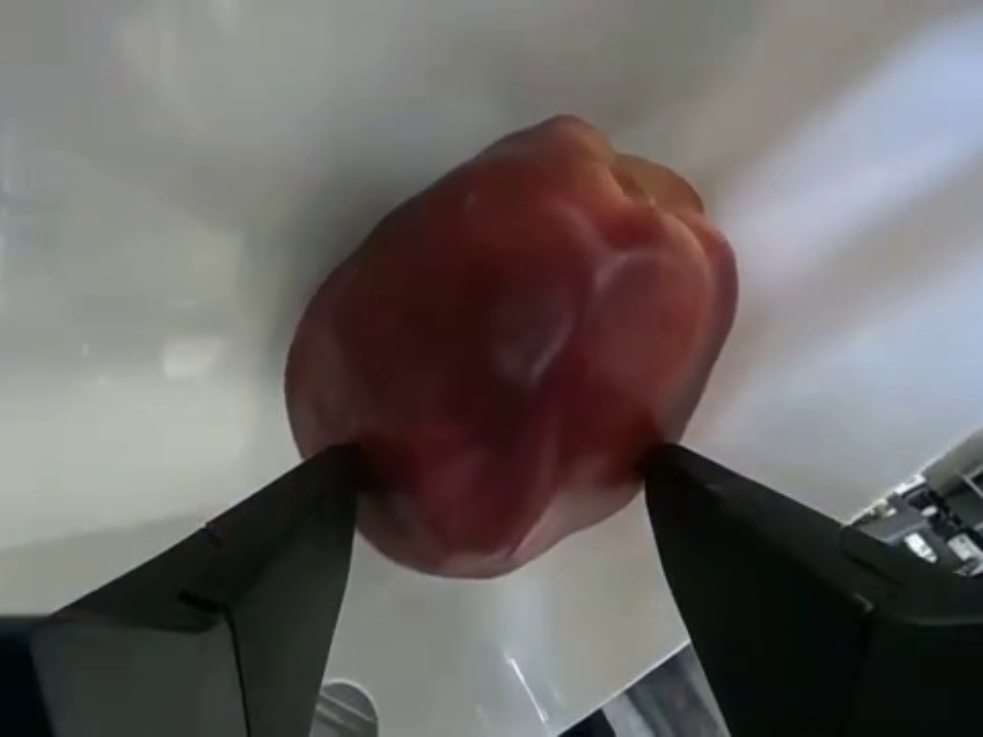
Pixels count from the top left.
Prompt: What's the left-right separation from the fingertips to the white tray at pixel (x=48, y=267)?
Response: left 7cm

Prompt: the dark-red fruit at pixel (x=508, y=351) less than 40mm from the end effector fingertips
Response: yes

